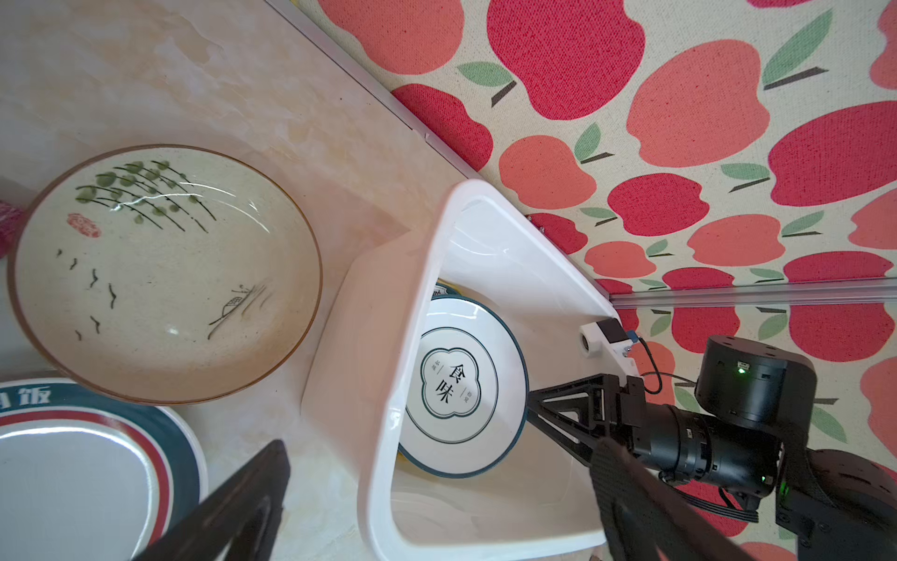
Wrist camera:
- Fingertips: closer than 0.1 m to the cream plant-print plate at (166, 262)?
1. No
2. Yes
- 1
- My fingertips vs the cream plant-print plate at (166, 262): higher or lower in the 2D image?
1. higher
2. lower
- 2
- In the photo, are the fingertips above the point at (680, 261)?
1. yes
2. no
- 2
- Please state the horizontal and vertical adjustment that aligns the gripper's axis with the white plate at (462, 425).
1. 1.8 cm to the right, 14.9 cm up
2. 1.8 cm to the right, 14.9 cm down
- 2
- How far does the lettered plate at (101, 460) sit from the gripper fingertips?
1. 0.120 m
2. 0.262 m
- 2
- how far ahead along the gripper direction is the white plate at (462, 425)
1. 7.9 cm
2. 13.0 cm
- 2
